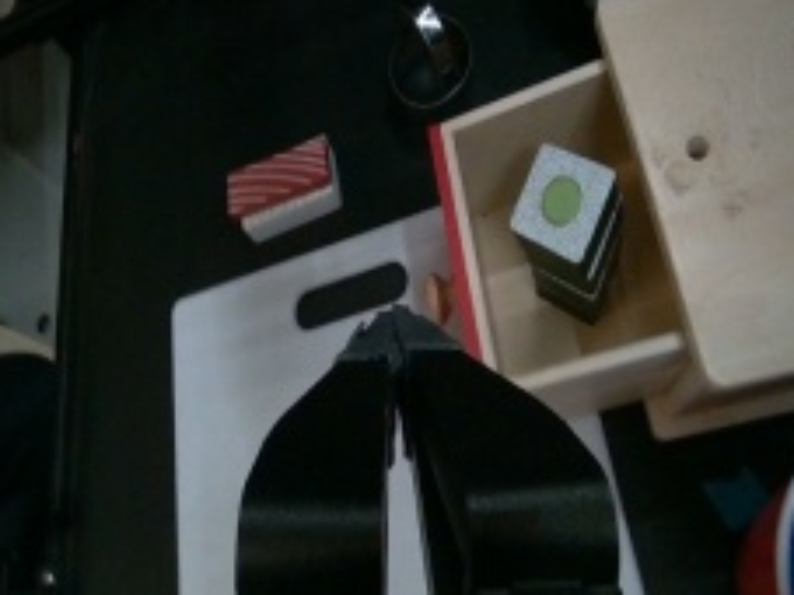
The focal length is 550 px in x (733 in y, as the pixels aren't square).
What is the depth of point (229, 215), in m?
0.43
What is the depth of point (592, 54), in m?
0.39
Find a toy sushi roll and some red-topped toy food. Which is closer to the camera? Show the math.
Toy sushi roll: pixel (564, 208), depth ≈ 26.3 cm
Red-topped toy food: pixel (285, 180), depth ≈ 38.9 cm
Depths: 26.3 < 38.9
Closer: toy sushi roll
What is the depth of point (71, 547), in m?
0.38
